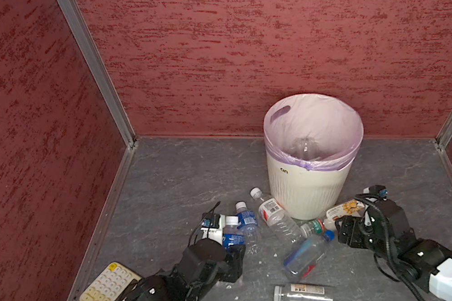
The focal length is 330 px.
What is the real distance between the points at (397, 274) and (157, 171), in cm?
85.8
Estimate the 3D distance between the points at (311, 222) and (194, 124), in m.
0.589
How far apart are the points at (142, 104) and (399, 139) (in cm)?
95.7
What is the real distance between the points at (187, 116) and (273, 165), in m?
0.494
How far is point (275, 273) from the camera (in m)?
0.914
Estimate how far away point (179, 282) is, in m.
0.569
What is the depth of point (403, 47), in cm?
97.5
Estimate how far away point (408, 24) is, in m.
0.922
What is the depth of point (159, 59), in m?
1.016
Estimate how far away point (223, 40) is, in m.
0.961
